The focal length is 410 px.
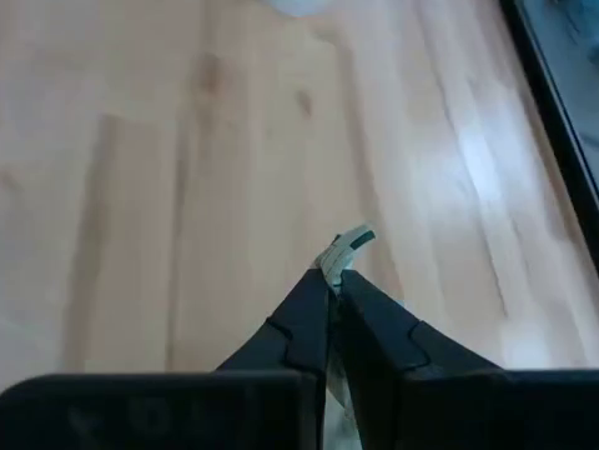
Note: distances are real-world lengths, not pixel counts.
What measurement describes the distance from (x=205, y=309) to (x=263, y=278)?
3.6 cm

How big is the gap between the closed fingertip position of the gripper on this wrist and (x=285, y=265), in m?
0.122

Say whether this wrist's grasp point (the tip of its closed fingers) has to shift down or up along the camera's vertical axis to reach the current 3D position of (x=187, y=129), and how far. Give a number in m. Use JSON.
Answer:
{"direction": "up", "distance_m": 0.074}

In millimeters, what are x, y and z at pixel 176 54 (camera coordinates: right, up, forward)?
(-77, 107, 255)

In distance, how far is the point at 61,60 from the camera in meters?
0.222

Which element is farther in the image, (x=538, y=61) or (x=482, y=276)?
(x=538, y=61)

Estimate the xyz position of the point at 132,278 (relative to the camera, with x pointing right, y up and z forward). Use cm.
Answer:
(-7.9, -2.5, 19.4)

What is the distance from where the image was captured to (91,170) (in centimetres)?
20.5

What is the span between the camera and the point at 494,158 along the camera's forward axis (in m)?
0.355

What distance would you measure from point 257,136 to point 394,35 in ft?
0.631

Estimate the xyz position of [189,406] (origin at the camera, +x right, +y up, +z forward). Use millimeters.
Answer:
(-9, -15, 34)

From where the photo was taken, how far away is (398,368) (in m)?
0.062

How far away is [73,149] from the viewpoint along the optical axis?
0.206m

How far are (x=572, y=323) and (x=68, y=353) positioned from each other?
1.109 feet

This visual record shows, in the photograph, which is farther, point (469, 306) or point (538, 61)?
point (538, 61)

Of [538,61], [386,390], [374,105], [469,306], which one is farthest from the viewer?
[538,61]

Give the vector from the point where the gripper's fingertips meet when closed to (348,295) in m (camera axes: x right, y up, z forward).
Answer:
(0.000, 0.002, -0.019)

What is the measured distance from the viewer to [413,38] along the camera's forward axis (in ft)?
1.230

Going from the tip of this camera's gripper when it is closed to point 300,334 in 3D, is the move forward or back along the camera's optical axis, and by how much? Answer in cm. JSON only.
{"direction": "back", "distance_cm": 3.9}

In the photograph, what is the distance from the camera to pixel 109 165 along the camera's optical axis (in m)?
0.211

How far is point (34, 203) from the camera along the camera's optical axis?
0.619 ft

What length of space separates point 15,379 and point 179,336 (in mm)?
65

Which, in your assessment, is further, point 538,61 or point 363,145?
point 538,61

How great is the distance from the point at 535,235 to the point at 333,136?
0.631ft

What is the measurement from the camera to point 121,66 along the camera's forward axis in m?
0.236

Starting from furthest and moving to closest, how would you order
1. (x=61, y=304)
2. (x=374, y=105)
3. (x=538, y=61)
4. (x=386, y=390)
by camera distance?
1. (x=538, y=61)
2. (x=374, y=105)
3. (x=61, y=304)
4. (x=386, y=390)

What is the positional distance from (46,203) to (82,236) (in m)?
0.023
